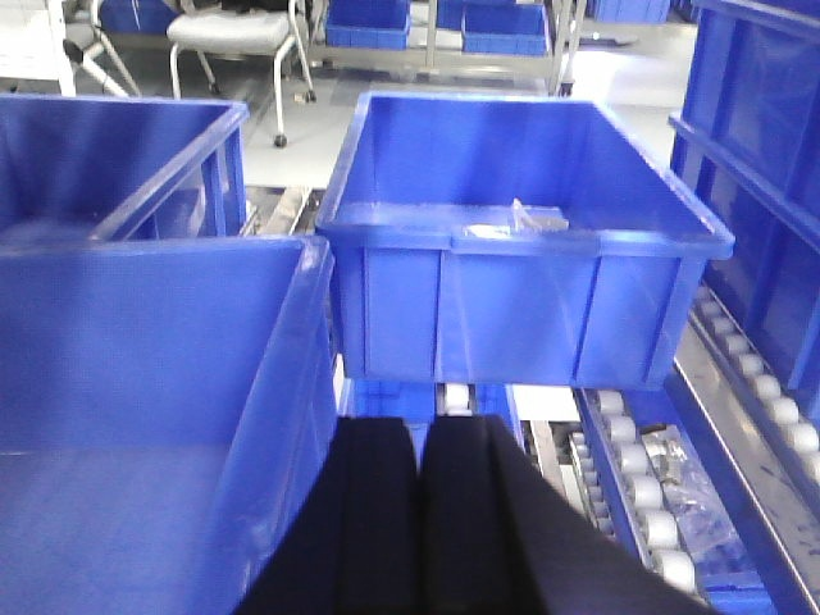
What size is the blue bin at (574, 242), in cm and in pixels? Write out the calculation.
Actual size ~ 33.4 cm
Opposite edges: (321, 234), (730, 247)
Size in the image = sqrt((730 - 321)**2 + (247 - 234)**2) = 409 px
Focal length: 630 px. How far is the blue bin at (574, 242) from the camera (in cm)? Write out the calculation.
Distance from the camera = focal length * actual size / size in the image = 630 * 33.4 / 409 = 51.4 cm
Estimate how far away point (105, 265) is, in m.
0.43
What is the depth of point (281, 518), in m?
0.28
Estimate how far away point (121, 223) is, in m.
0.50
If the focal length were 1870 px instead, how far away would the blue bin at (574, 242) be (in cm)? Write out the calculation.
Distance from the camera = focal length * actual size / size in the image = 1870 * 33.4 / 409 = 152.7 cm
